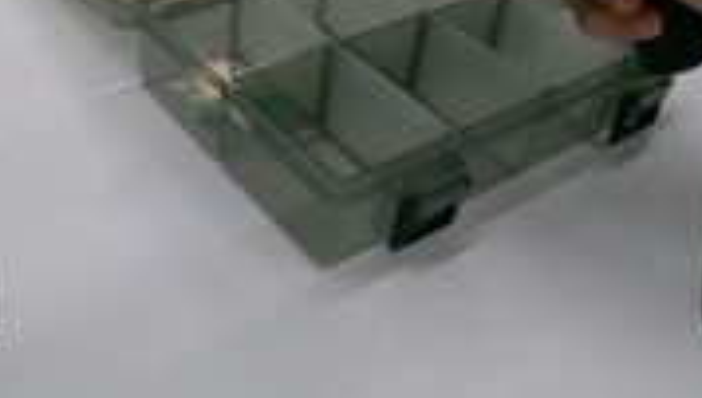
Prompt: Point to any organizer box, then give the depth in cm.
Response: (368, 80), 30.4 centimetres

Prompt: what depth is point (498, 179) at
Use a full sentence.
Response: The camera sees point (498, 179) at a depth of 32.7 centimetres.

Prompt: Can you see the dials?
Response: No.

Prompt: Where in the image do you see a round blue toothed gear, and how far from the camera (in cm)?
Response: I don't see any round blue toothed gear in this image.

